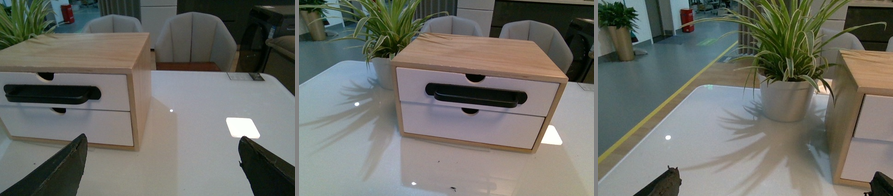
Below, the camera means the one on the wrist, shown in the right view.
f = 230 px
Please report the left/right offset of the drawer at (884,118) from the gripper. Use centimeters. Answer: right 20.4
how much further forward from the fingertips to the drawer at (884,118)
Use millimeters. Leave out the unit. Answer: 251
